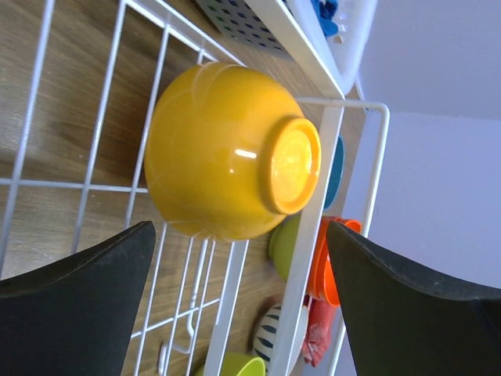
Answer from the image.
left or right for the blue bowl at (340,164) right
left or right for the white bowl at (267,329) right
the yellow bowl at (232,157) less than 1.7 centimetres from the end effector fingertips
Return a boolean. false
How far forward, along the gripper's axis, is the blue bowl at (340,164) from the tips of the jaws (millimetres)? 271 millimetres
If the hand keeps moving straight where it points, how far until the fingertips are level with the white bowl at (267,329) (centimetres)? 3.9 centimetres
